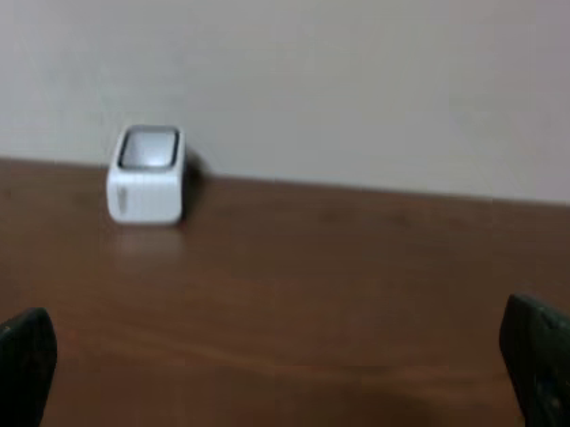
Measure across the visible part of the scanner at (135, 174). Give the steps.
True size ≈ 9.0 cm
Endpoints: (108, 174), (184, 174)
Apparent size = 184 - 108 = 76 px
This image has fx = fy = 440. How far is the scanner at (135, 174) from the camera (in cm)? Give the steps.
Depth = focal length · true size / apparent size = 440 · 9.0 / 76 = 52.1 cm
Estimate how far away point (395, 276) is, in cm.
46.9
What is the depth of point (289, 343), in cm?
38.4
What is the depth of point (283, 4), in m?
0.556
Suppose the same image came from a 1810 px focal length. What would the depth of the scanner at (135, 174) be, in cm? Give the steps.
Depth = focal length · true size / apparent size = 1810 · 9.0 / 76 = 214.3 cm
